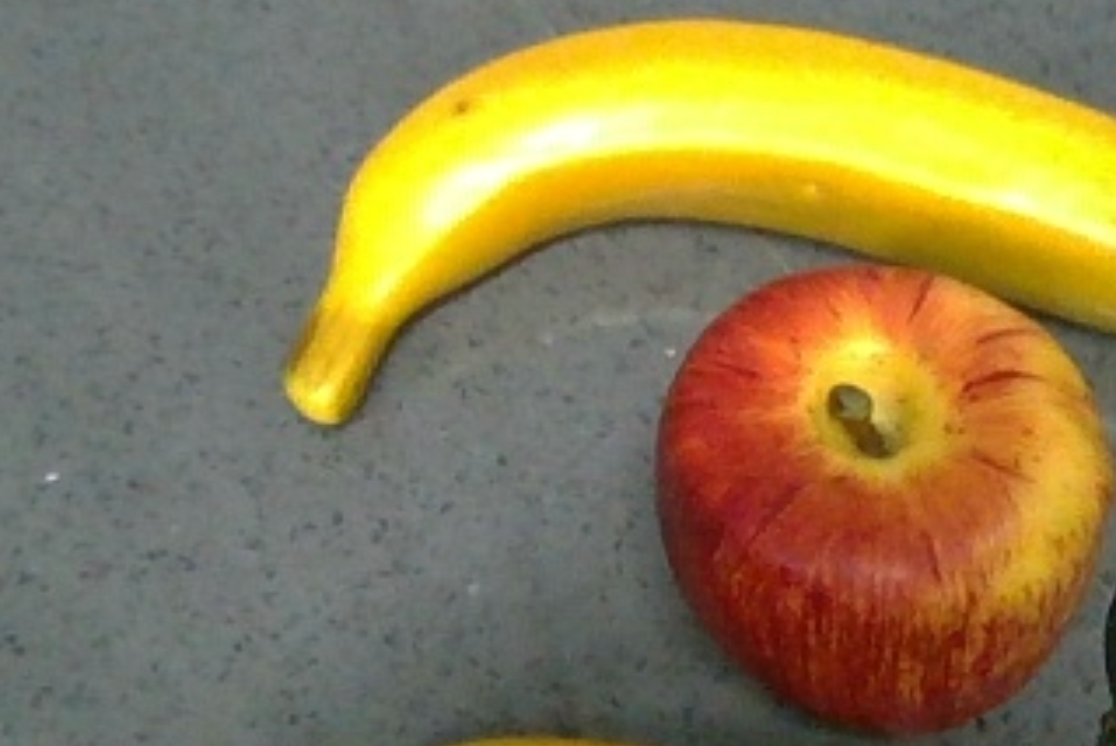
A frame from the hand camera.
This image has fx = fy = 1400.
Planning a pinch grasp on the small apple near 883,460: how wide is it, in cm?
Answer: About 6.3 centimetres
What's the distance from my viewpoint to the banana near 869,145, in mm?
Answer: About 268 millimetres
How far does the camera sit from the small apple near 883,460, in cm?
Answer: About 20.9 centimetres
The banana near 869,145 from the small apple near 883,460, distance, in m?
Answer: About 0.083 metres
